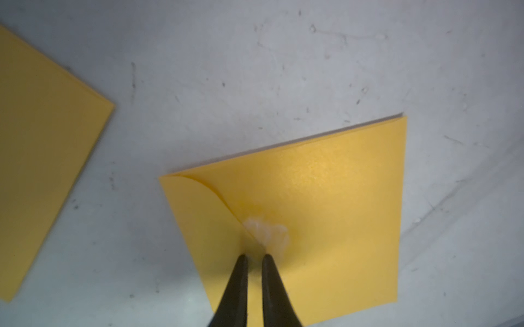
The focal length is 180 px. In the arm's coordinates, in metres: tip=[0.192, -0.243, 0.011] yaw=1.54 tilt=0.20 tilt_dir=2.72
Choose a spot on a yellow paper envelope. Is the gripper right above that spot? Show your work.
Yellow paper envelope: at (319, 188)
Going straight down, the gripper lands at: (257, 262)
Offset right in the picture ≈ 0.029 m
Offset up in the picture ≈ 0.039 m
Picture right, in the arm's axes = (cos(yaw), sin(yaw)) = (cos(1.54), sin(1.54)) = (0.031, 1.000)
Picture up, in the arm's axes = (-sin(yaw), cos(yaw)) = (-1.000, 0.031)
Move = offset right · picture right + offset up · picture up = 0.029 · (0.031, 1.000) + 0.039 · (-1.000, 0.031) = (-0.038, 0.030) m
Goal = tip + move = (0.192, -0.243) + (-0.038, 0.030) = (0.154, -0.213) m
Distance to move = √((-0.038)² + 0.030²) = 0.048 m
Lined up (within 0.02 m)? 0.048 ≥ 0.02, so no
